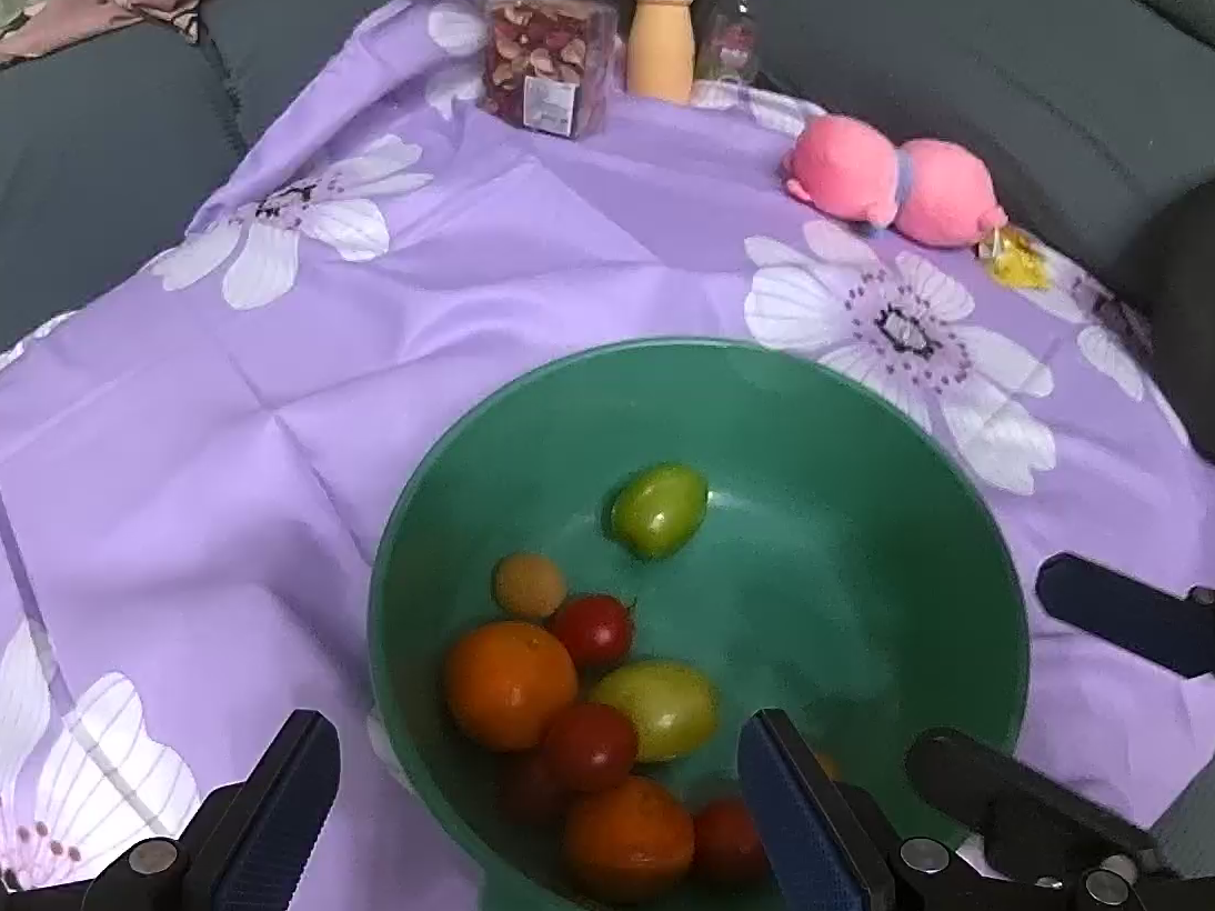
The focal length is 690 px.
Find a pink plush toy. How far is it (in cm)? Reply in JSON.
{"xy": [927, 190], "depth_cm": 40.7}
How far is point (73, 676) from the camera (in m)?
0.224
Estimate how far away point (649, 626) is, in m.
0.261
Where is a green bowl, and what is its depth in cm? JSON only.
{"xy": [847, 591], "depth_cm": 25.9}
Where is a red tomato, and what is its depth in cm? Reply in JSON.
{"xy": [589, 747], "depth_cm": 19.6}
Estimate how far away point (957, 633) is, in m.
0.206
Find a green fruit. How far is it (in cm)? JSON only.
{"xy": [669, 701], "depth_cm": 21.6}
